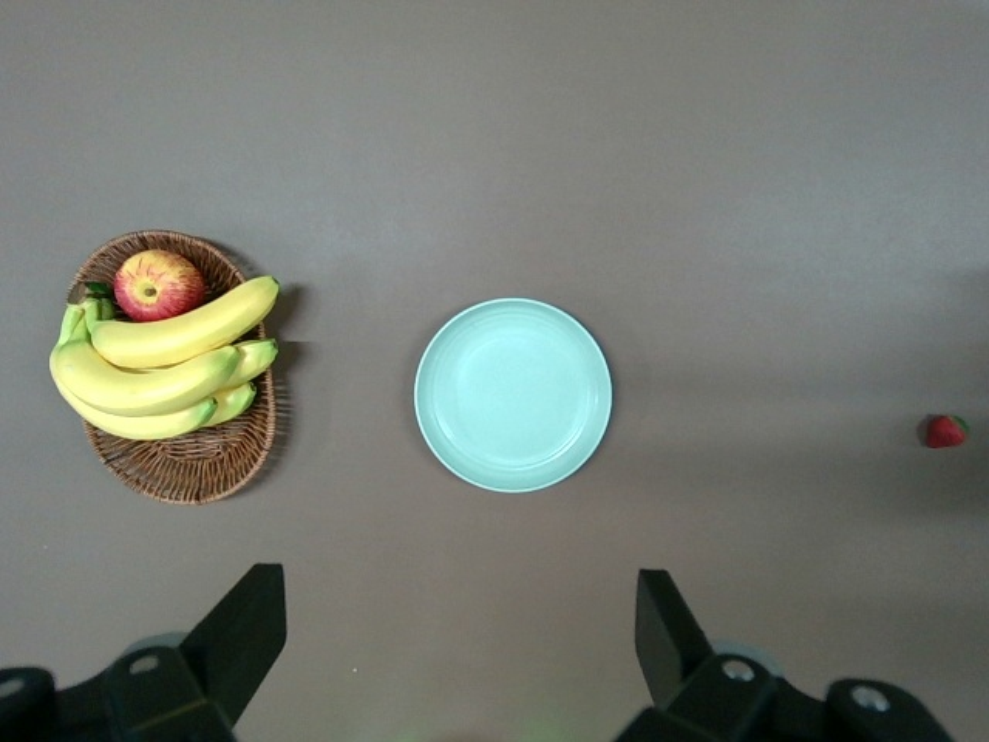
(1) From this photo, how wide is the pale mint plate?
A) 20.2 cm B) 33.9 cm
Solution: A)
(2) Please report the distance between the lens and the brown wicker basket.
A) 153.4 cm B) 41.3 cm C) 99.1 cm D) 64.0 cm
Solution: D)
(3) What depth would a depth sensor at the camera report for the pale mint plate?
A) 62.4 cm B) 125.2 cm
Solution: A)
